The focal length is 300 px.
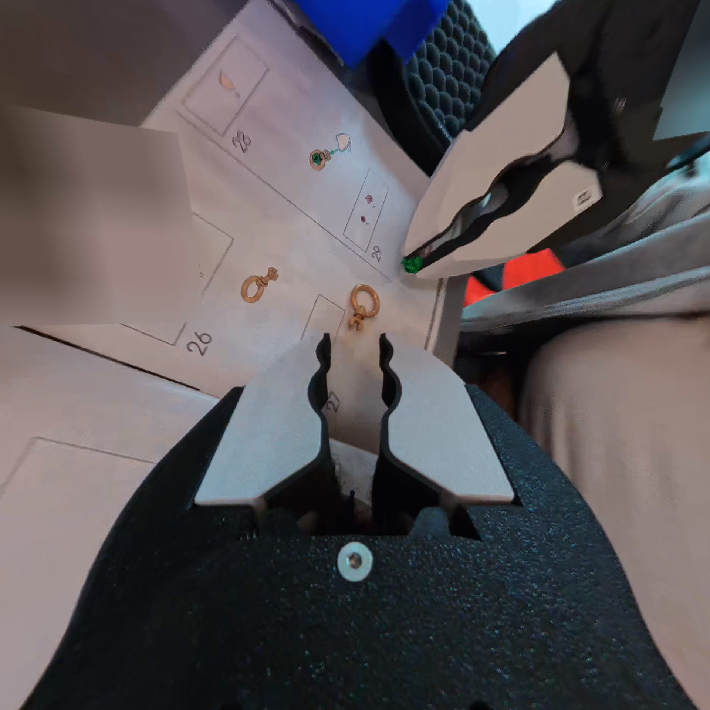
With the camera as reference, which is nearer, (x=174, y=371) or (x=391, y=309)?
(x=174, y=371)

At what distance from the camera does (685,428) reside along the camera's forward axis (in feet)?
0.54

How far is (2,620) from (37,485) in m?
0.03

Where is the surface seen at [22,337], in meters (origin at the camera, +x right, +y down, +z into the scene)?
(-0.100, -0.005, 0.089)

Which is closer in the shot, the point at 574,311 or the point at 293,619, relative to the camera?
the point at 293,619

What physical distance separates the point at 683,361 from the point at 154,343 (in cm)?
28.1

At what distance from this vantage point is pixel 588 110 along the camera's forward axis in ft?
0.43

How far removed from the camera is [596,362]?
207mm

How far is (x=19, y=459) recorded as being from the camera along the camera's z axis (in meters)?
0.09

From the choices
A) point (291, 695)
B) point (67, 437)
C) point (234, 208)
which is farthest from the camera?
point (234, 208)

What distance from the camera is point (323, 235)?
0.16 m

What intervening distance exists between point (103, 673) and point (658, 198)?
0.39m

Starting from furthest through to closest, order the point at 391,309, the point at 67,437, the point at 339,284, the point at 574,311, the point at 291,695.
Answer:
1. the point at 574,311
2. the point at 391,309
3. the point at 339,284
4. the point at 67,437
5. the point at 291,695

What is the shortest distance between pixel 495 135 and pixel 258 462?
0.15 meters

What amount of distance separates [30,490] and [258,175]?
0.14 m

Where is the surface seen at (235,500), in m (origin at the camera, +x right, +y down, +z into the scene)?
(-0.025, 0.031, 0.063)

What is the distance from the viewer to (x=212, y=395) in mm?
117

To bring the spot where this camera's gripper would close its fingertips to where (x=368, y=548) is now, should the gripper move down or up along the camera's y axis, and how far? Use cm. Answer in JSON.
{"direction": "down", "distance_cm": 4.2}

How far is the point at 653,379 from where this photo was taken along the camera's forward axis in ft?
0.60

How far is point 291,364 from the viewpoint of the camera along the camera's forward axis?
0.10 meters

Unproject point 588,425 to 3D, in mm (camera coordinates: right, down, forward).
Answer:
(152, 46, 194)

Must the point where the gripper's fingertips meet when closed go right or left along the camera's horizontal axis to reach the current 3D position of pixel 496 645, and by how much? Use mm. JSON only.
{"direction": "right", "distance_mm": 19}

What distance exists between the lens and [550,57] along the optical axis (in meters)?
0.12

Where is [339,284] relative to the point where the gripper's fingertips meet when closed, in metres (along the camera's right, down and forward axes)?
(-0.009, -0.029, 0.016)

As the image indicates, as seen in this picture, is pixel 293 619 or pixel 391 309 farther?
pixel 391 309

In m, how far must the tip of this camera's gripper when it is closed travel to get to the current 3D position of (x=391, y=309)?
0.05

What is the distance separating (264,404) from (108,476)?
0.193 ft
